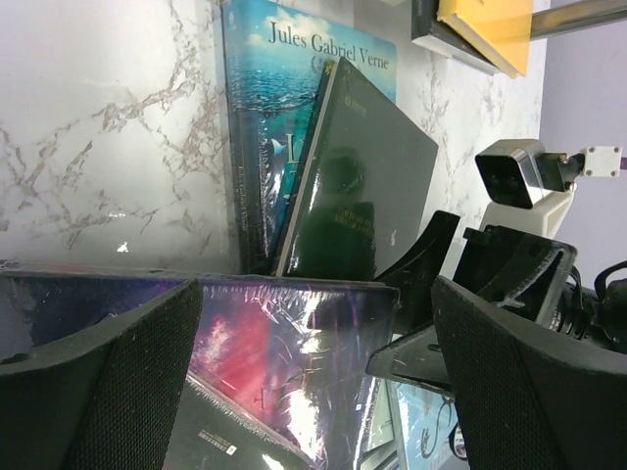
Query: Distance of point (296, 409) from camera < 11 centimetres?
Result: No
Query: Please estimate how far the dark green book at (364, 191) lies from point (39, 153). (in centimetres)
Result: Around 19.6 centimetres
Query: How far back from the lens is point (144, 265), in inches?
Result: Around 8.5 inches
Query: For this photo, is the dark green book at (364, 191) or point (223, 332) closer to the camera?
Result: Point (223, 332)
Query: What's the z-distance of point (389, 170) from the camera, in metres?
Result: Around 0.304 metres
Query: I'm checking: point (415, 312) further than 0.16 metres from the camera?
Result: Yes
